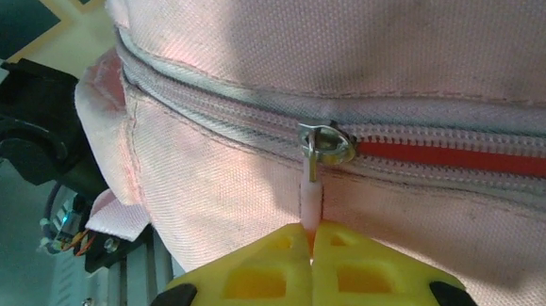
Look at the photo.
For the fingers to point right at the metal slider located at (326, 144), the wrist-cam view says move up.
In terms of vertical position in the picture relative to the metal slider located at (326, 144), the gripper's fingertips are further down.
